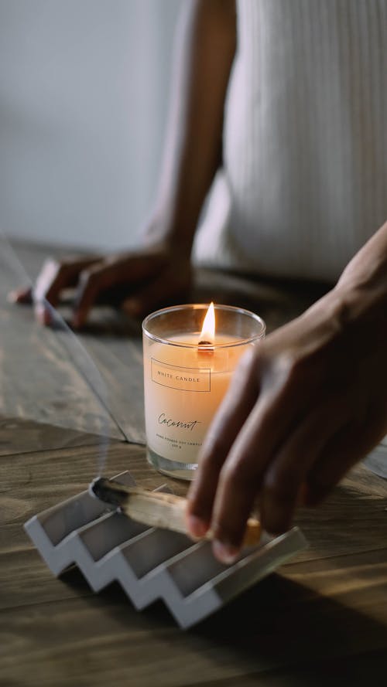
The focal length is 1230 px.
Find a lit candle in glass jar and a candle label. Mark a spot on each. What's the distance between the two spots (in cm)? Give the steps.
Lit candle in glass jar: pixel (189, 376), depth ≈ 73.0 cm
Candle label: pixel (181, 376), depth ≈ 73.2 cm
Difference in the image plane ≈ 0.5 cm
Depth difference = 73.2 − 73.0 = 0.2 cm
Total distance = √(difference in the image plane² + depth difference²) = √(0.5² + 0.2²) = 0.5 cm
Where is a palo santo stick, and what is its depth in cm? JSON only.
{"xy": [158, 508], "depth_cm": 65.1}
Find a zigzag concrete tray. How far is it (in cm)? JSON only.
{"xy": [149, 556], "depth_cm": 65.0}
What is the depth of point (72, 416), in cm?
85.0
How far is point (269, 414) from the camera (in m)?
0.607
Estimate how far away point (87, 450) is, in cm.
79.5
